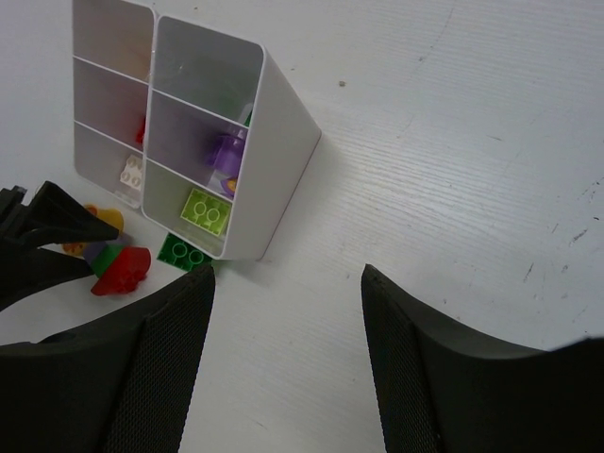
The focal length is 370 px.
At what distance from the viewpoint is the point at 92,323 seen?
3.37 inches

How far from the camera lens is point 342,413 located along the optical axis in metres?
0.316

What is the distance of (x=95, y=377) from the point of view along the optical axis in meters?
0.064

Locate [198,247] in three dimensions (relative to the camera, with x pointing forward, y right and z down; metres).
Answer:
(0.295, -0.083, 0.013)

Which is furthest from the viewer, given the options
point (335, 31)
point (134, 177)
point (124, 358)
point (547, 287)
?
point (134, 177)

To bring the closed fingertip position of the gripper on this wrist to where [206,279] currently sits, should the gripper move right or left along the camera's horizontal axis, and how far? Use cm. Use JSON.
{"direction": "left", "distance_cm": 2.9}

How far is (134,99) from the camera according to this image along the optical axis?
0.372m

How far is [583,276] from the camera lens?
270 millimetres

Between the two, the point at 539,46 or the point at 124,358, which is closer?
the point at 124,358

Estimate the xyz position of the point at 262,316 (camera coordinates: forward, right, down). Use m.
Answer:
(0.350, -0.037, 0.080)

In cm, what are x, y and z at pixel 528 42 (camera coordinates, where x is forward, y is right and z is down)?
(30.0, 18.6, -15.5)

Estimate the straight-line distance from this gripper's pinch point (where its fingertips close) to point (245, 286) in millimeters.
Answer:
218

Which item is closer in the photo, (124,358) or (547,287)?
(124,358)

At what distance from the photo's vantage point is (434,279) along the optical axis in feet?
0.997

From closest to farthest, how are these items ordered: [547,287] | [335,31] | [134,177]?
[547,287] → [335,31] → [134,177]

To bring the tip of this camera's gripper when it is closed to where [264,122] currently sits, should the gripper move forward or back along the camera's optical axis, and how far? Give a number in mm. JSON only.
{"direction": "forward", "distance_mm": 106}

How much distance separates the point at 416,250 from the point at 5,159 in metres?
0.548

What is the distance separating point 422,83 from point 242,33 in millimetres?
202

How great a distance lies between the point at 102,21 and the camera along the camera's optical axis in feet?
1.019

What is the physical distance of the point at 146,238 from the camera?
405 mm

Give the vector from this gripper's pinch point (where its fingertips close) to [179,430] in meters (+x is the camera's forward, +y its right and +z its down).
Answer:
(-0.040, -0.030, 0.043)

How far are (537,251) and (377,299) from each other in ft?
0.751

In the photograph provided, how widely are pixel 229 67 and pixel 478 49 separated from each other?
0.211m

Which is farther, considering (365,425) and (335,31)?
(335,31)

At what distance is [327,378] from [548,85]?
0.303 metres

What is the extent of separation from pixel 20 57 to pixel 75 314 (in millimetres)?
375

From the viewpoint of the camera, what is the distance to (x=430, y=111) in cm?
32.0
